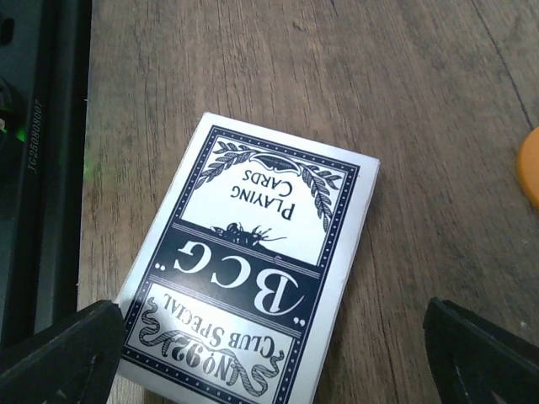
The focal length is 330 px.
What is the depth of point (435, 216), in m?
0.122
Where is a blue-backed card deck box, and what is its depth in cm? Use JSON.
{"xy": [229, 300], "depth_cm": 9.9}
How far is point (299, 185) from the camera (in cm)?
11.0
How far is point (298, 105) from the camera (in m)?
0.141
